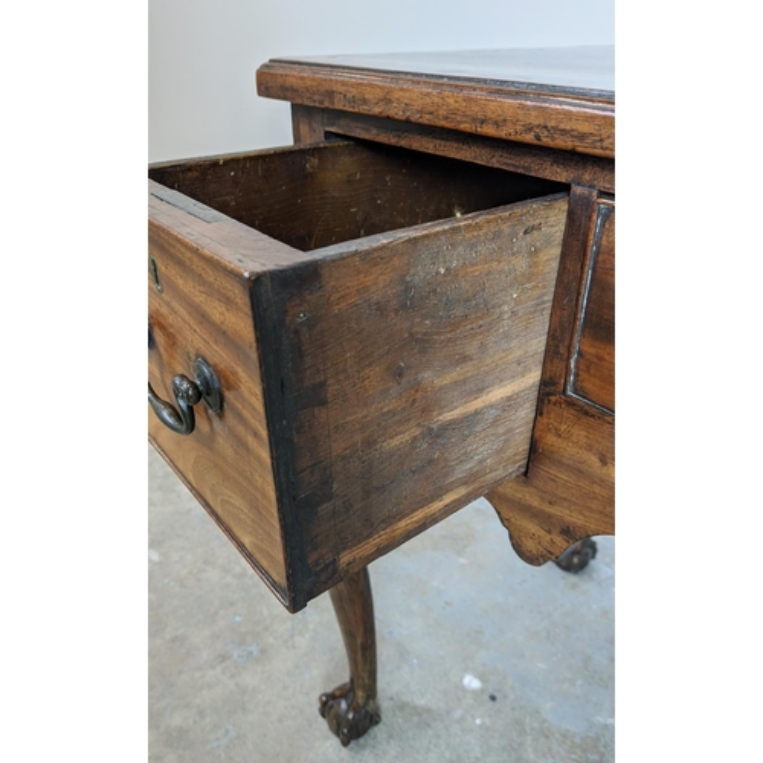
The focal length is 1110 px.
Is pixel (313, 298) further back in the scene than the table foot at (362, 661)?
No
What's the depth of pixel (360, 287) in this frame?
Maybe 0.98 m.
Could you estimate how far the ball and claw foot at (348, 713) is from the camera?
1.67 m, roughly.
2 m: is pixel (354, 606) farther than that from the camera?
No
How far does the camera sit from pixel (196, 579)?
Approximately 2.05 m.
